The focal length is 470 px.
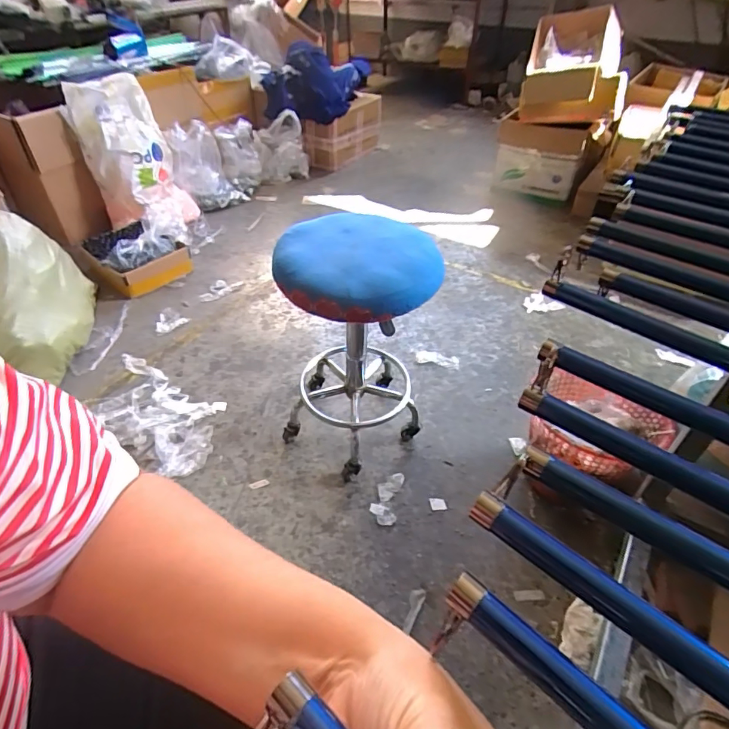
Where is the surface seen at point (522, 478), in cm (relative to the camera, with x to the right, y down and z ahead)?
(40.3, 29.0, 122.4)

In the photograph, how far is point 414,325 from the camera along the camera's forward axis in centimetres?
165.0

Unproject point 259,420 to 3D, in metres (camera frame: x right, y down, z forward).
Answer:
(-0.296, 0.156, 1.320)

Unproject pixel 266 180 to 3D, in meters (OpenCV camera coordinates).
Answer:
(-0.534, -1.006, 2.514)

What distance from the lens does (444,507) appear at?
44.88 inches

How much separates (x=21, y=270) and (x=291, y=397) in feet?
2.799

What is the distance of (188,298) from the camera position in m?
1.765

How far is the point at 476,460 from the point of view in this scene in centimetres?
123.2

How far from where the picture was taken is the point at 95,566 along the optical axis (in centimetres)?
26.3

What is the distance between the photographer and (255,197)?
2.388 meters

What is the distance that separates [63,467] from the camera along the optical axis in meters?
0.256

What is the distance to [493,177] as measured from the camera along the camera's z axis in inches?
96.04

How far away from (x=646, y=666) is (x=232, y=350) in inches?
51.25

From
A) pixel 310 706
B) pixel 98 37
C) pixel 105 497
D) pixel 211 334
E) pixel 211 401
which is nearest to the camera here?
pixel 310 706

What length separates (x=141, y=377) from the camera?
56.55 inches

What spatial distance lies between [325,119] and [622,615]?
273.0 cm

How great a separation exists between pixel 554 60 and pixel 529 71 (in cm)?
11.8

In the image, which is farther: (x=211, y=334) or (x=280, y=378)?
(x=211, y=334)

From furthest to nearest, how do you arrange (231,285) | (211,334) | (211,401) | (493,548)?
(231,285) → (211,334) → (211,401) → (493,548)

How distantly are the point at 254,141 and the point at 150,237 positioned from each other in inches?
38.73

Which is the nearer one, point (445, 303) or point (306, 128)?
point (445, 303)

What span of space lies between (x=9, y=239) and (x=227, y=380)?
0.734 m

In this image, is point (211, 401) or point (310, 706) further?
point (211, 401)
